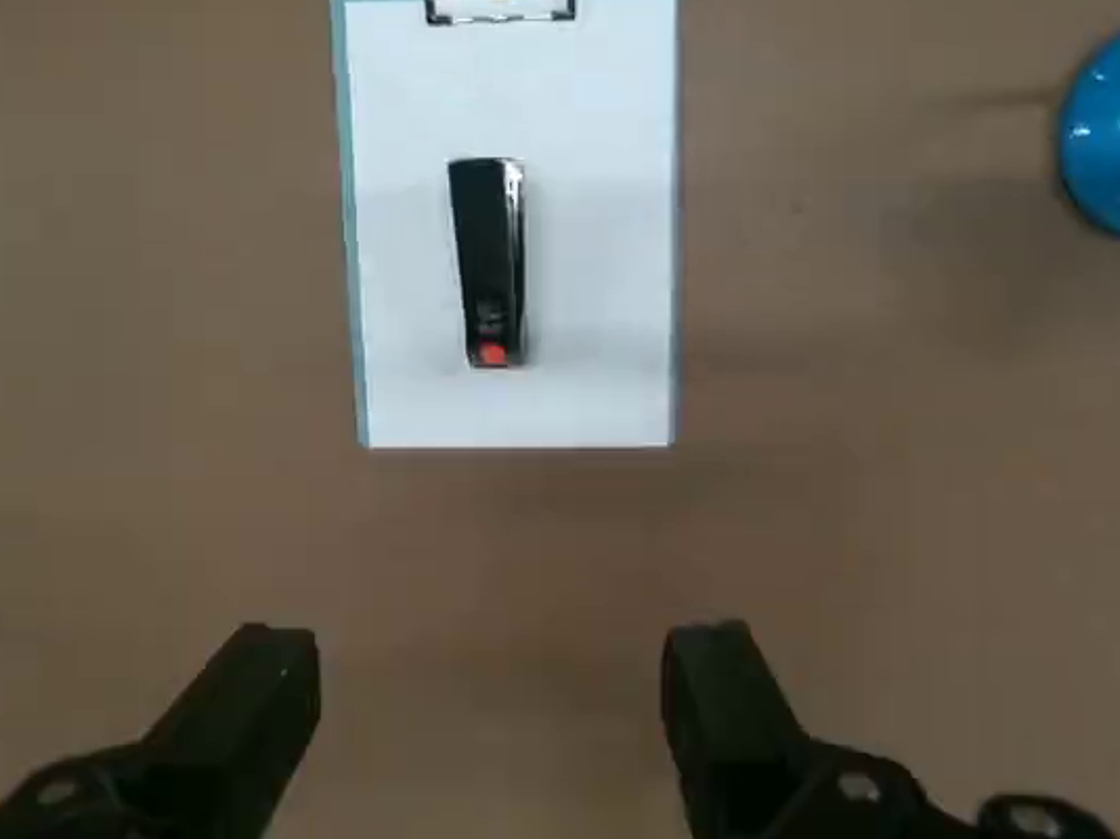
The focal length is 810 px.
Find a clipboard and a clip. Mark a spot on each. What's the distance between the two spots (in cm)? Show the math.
Clipboard: pixel (353, 229), depth ~ 54.4 cm
Clip: pixel (500, 5), depth ~ 50.9 cm
Difference across the image ~ 16.8 cm
Depth difference = 54.4 - 50.9 = 3.5 cm
Straight-line distance = sqrt(difference across the image**2 + depth difference**2) = sqrt(16.8**2 + 3.5**2) = 17.2 cm
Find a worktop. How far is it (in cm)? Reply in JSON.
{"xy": [78, 395], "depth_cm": 57.7}
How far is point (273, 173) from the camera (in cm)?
54.1
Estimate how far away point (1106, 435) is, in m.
0.549
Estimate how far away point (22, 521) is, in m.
0.598
